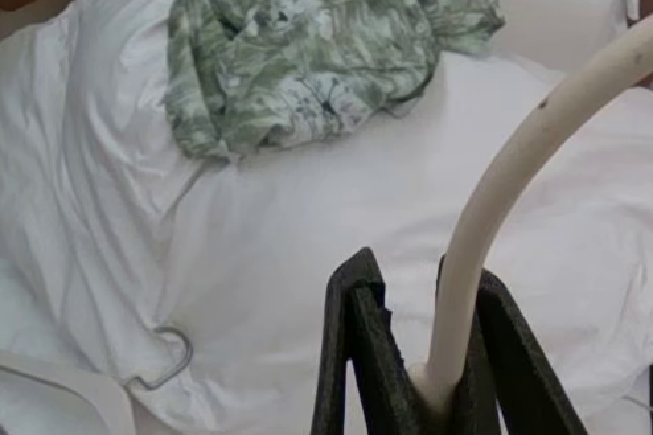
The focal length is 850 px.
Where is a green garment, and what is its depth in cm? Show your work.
Position in the image: (315, 32)
Endpoints: (170, 14), (424, 85)
Apparent size = √((424 - 170)² + (85 - 14)²) = 264 px
Real size ≈ 30.6 cm
Depth = focal length × real size / apparent size = 850 × 30.6 / 264 = 98.5 cm
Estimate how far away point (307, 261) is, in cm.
96.0
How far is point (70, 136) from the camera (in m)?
1.064
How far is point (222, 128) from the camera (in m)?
0.953
